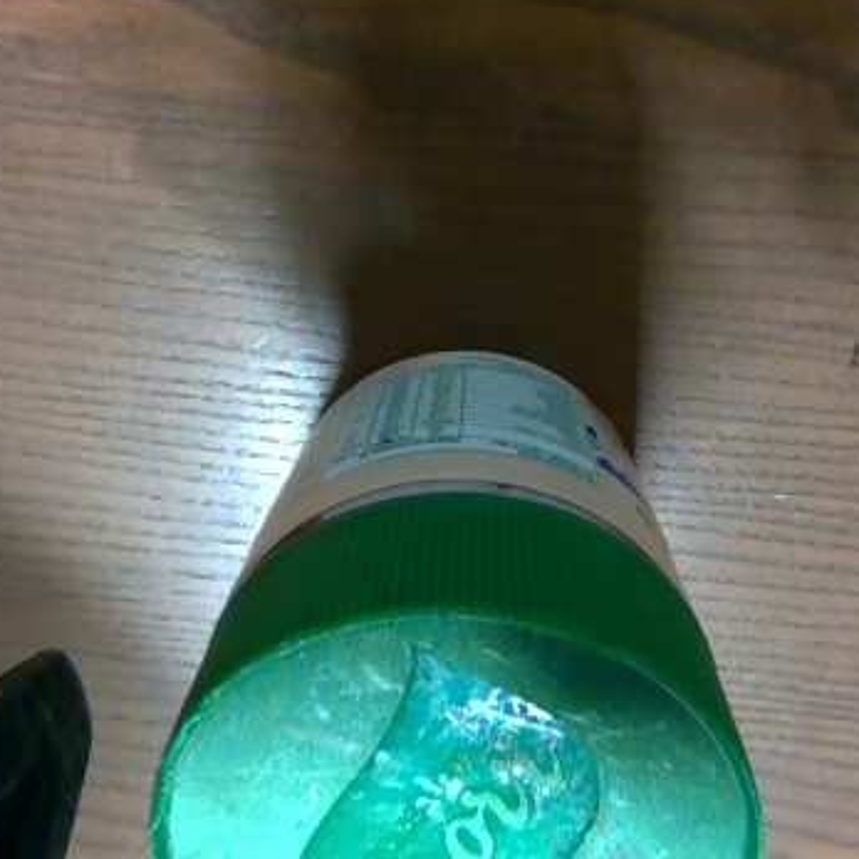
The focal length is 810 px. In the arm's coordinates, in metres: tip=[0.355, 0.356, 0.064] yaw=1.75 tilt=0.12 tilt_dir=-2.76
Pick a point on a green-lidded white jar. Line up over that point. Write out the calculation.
Green-lidded white jar: at (459, 699)
Where the gripper would land: (468, 705)
Error right in the image ~ -0.001 m
Error up in the image ~ 0.010 m
Image right, in the arm's axes = (cos(yaw), sin(yaw)) = (cos(1.75), sin(1.75)) = (-0.178, 0.984)
Image up, in the arm's axes = (-sin(yaw), cos(yaw)) = (-0.984, -0.178)
Move = error right * image right + error up * image up = -0.001 * (-0.178, 0.984) + 0.010 * (-0.984, -0.178) = (-0.010, -0.003) m
Target = tip + move = (0.355, 0.356) + (-0.010, -0.003) = (0.345, 0.353) m
Distance to move = sqrt((-0.010)**2 + (-0.003)**2) = 0.010 m
Lined up already (within 0.02 m)? 0.010 < 0.02, so yes
